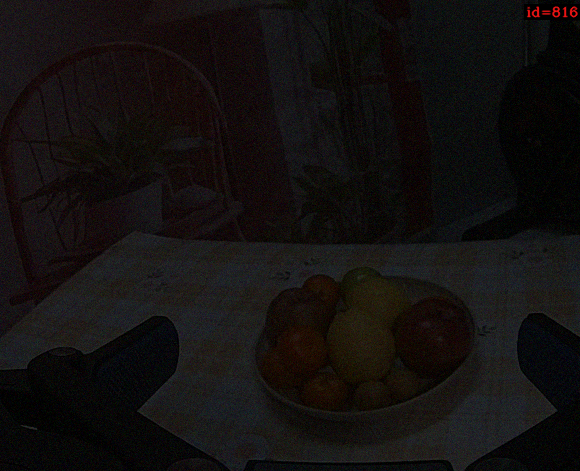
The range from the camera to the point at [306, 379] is 0.406 metres.
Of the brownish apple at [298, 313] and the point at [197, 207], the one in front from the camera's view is the brownish apple at [298, 313].
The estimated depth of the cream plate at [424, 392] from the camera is 0.393 metres.
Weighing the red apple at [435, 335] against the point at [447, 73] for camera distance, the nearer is the red apple at [435, 335].
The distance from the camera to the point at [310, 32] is 0.966 metres.
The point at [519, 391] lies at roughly 0.372 metres from the camera.
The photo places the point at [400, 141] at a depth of 1.151 metres.
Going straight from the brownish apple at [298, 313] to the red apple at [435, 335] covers 0.123 metres.
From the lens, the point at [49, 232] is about 0.807 metres away.
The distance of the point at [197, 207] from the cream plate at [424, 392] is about 0.641 metres.
